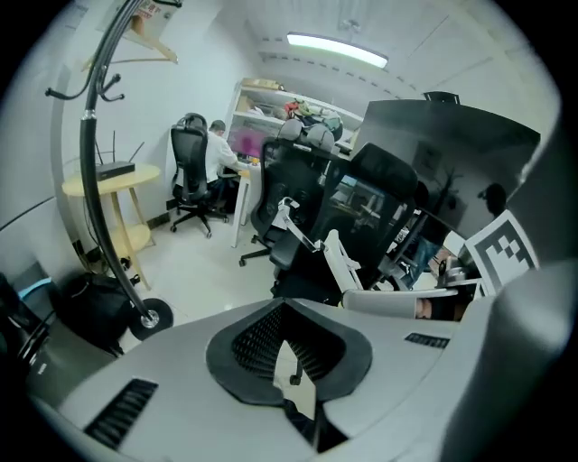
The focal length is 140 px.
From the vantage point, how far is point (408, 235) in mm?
749

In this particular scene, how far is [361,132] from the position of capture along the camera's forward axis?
94.8cm

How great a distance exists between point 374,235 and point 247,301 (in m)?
0.945

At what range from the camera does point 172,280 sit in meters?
0.807

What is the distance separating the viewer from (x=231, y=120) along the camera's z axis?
5.733 feet

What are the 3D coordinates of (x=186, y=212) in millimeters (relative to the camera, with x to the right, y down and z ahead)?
(-1290, -175, 1532)

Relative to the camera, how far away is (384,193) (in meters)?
0.610

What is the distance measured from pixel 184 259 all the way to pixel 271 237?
80.6cm

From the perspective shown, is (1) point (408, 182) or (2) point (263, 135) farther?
(2) point (263, 135)

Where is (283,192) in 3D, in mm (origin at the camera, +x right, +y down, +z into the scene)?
(-21, -222, 886)

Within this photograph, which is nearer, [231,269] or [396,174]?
[396,174]

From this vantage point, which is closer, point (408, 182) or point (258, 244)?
point (408, 182)

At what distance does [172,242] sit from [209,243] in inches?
14.62

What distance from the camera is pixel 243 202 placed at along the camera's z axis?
1149mm

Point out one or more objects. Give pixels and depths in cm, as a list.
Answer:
- seated person [217,153]: 118.6 cm

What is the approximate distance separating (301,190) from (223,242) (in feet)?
3.299

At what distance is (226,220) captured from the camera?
1.700 m

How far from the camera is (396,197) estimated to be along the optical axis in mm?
588
